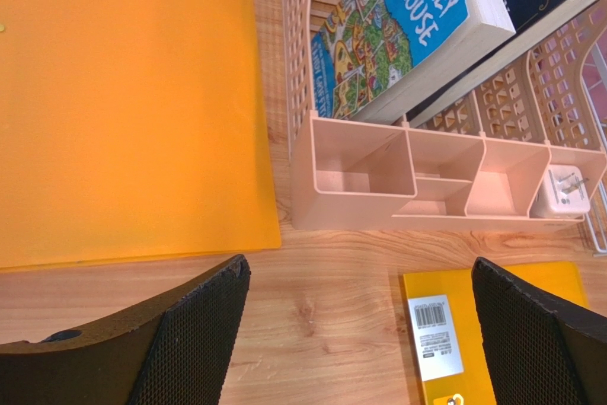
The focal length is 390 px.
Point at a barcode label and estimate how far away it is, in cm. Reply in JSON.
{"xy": [430, 315], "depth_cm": 35.2}
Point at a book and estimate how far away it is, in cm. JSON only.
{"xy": [393, 46], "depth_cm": 28.7}
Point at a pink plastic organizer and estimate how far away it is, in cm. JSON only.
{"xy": [441, 158], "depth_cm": 37.8}
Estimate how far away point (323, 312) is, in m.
0.339
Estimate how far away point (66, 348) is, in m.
0.062
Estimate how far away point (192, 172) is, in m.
0.333
